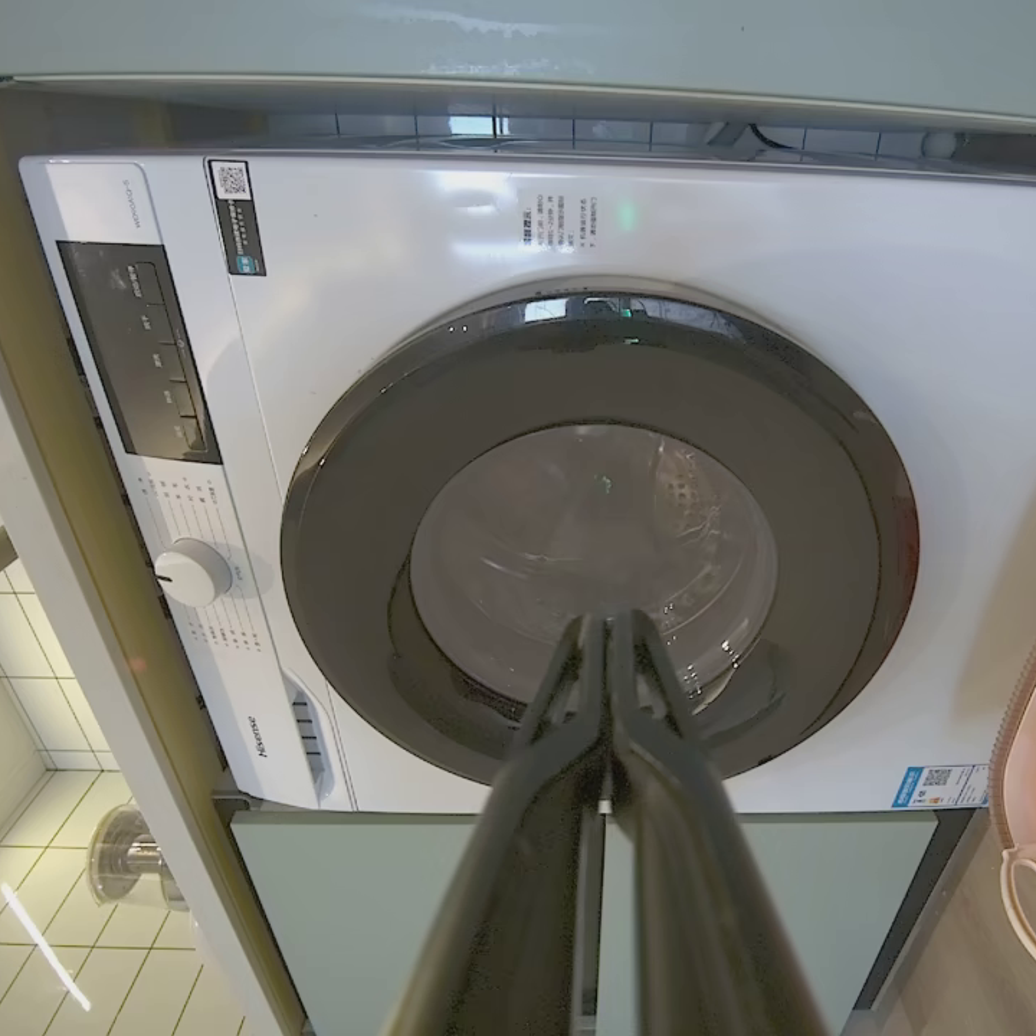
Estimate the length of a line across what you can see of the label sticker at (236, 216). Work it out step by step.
Physical span ≈ 6.7 cm
Opposite edges: (227, 162), (247, 275)
Span in the image = sqrt((247 - 227)^2 + (275 - 162)^2) = 115 px
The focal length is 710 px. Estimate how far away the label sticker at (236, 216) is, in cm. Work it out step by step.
Depth = focal length * physical span / span in the image = 710 * 6.7 / 115 = 41.4 cm
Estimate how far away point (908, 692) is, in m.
0.66
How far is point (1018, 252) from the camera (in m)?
0.46
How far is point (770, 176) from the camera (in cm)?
43.5
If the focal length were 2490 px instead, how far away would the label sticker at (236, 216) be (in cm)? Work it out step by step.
Depth = focal length * physical span / span in the image = 2490 * 6.7 / 115 = 145.1 cm
